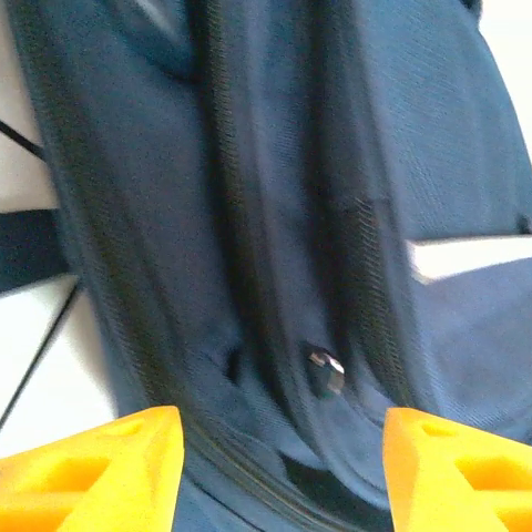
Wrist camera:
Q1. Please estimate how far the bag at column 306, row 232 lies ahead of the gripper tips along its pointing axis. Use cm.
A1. 3.9 cm

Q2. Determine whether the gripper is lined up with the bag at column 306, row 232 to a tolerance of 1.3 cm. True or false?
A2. false

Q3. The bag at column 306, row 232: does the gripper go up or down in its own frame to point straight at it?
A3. up

